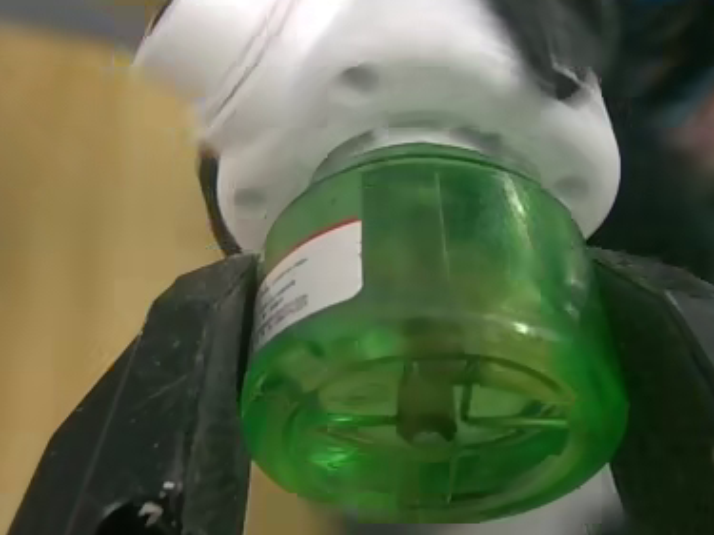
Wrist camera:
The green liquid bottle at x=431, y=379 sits 7.2 centimetres from the camera.
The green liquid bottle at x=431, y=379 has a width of 3.7 centimetres.
